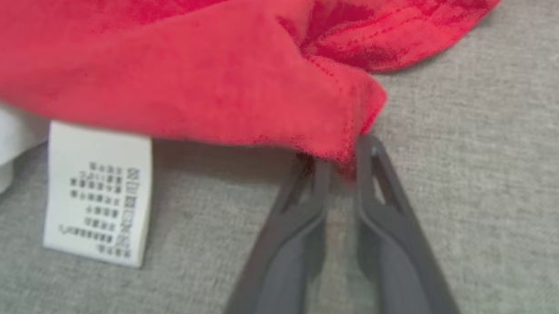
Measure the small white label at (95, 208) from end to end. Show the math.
Real span ≈ 2.9 cm
Edges: (91, 257), (103, 129)
Span in the image = sqrt((103 - 91)^2 + (257 - 129)^2) = 129 px
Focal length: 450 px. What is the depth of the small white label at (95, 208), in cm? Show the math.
Depth = focal length * real span / span in the image = 450 * 2.9 / 129 = 10.1 cm
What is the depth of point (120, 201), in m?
0.10
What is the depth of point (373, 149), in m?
0.10
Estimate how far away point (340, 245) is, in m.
0.10
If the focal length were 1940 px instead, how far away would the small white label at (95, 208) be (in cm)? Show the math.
Depth = focal length * real span / span in the image = 1940 * 2.9 / 129 = 43.6 cm
